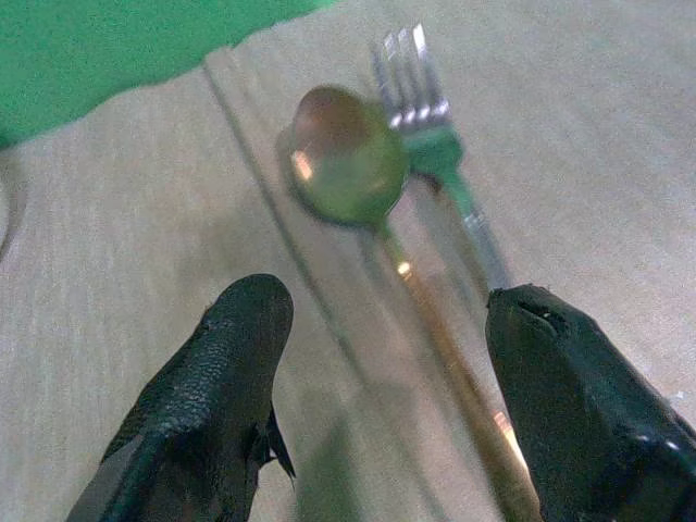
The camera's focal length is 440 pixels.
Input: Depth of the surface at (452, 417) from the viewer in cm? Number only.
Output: 12.8
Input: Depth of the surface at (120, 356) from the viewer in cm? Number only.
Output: 15.7
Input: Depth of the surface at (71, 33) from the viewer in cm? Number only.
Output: 17.6
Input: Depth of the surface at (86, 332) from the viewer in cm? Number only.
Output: 16.4
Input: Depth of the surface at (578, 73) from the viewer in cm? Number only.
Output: 18.8
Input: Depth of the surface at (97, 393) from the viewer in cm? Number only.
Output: 15.1
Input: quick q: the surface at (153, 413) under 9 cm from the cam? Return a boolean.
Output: True
